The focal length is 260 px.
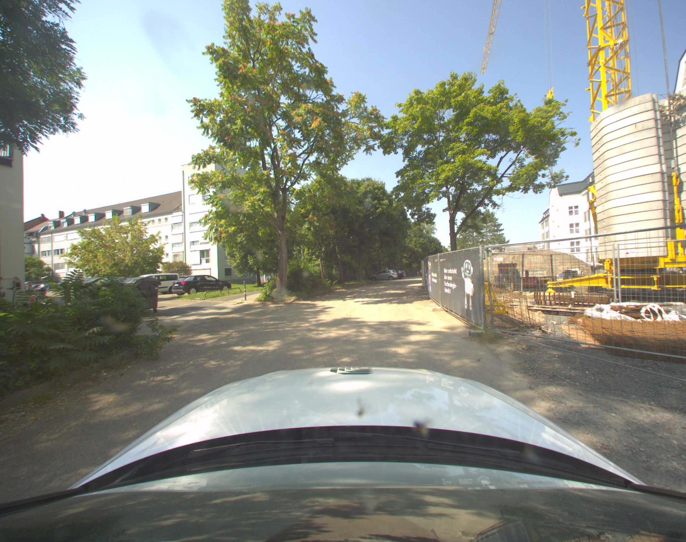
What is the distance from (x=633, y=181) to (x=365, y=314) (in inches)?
377

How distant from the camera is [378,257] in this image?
145 feet

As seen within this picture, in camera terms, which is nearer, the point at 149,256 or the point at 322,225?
the point at 322,225

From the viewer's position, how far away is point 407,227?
27963 mm

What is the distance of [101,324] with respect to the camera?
4234 millimetres

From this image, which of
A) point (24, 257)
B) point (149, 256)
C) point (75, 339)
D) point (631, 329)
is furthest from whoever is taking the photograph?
point (149, 256)

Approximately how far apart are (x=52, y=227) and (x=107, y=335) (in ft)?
279

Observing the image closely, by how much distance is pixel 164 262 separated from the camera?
122 feet

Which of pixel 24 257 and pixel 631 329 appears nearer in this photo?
pixel 631 329

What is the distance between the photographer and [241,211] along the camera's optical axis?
12038 mm

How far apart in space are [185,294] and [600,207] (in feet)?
71.3

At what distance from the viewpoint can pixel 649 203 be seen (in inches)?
313

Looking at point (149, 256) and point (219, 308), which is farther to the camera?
point (149, 256)

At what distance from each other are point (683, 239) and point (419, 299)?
28.0 ft

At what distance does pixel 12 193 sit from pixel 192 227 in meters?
30.0

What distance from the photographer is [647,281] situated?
931 centimetres

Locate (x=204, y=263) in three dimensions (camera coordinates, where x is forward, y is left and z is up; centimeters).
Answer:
(4136, 2300, 101)

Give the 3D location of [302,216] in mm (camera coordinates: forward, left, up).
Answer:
(16585, 2949, 3413)

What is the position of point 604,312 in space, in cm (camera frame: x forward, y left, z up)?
(675, -674, -112)

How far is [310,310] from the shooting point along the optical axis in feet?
32.9

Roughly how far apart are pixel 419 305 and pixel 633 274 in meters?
7.68

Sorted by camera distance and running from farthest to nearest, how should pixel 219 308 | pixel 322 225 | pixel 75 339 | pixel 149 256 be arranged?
pixel 149 256
pixel 322 225
pixel 219 308
pixel 75 339

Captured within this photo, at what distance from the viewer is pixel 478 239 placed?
65.5m
